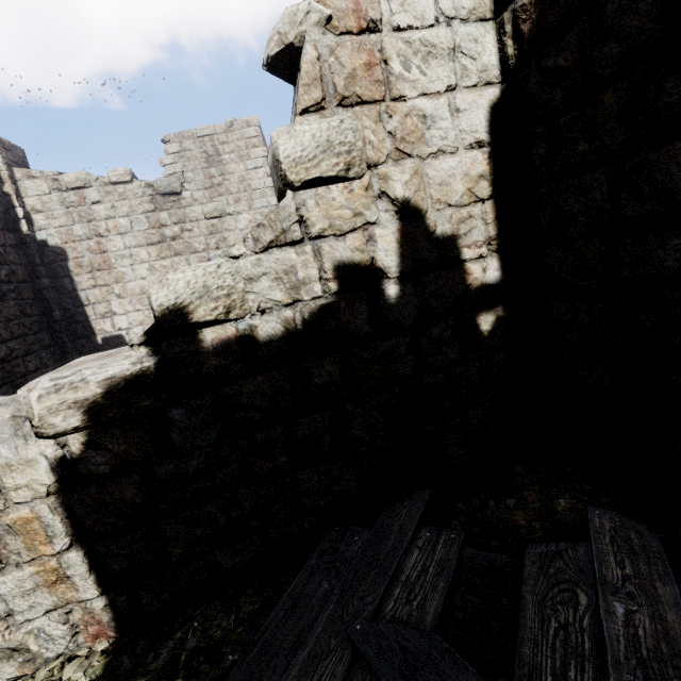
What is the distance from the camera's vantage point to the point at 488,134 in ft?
9.91

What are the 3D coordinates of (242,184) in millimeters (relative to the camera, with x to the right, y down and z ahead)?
(-4431, -7017, 15328)

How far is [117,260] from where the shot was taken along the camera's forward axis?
10.6 meters

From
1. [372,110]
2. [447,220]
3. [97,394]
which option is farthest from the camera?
[447,220]

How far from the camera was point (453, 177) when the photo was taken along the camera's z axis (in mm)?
2998

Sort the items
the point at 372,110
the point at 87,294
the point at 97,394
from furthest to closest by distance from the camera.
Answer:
1. the point at 87,294
2. the point at 372,110
3. the point at 97,394

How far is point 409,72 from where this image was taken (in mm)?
2775

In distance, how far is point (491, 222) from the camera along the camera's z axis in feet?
10.3

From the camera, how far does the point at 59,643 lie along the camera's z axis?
9.14 ft

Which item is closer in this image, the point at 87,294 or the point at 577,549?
the point at 577,549

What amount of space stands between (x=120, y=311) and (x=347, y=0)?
10.9 meters

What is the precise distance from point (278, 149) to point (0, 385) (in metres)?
9.40

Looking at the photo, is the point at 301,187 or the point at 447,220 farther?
the point at 447,220

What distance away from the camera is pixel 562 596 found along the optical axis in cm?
200

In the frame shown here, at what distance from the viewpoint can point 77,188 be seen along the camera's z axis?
10.1 meters

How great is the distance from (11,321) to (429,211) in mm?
10806

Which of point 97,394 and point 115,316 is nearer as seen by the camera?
point 97,394

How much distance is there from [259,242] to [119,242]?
33.5ft

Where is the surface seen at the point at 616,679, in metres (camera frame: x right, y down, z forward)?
(1.27, 1.55, 1.56)

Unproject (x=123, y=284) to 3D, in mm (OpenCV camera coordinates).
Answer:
(-6792, -1752, 10680)

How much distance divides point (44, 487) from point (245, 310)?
2.01 meters

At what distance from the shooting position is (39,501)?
8.45 feet

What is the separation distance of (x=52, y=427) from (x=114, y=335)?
981 cm
